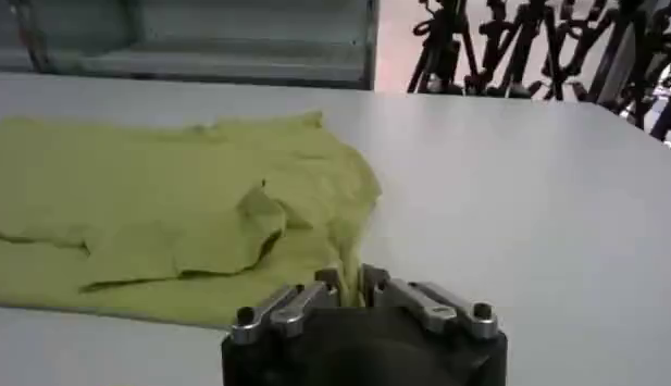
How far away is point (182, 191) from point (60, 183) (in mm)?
133

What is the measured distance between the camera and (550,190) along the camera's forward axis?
0.37m

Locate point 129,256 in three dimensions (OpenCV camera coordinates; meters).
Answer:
(-0.150, 0.046, 0.263)

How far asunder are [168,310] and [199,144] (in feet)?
0.85

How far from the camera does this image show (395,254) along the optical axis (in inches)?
11.22

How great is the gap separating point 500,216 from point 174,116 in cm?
46.9

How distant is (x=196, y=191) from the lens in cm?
34.1

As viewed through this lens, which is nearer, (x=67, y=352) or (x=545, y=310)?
(x=67, y=352)

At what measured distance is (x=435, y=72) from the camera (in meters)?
1.12

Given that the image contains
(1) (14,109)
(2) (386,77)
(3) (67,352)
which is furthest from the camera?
(2) (386,77)

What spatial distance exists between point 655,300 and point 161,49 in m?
1.48

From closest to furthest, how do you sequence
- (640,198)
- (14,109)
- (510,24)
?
(640,198), (14,109), (510,24)

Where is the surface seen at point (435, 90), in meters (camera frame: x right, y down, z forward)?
(0.311, -0.317, 1.120)

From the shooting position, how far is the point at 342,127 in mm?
514

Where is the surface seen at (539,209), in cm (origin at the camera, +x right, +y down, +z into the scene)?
(19.9, 1.6, 34.4)

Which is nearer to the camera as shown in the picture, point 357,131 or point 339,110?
point 357,131

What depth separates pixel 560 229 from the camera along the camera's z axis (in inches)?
12.39

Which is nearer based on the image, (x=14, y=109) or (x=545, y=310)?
(x=545, y=310)

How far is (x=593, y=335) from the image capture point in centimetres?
22.0

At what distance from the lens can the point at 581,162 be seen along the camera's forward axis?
17.03 inches

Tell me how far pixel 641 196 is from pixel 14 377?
20.90 inches

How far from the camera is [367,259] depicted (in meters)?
0.28

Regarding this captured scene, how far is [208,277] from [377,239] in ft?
0.45
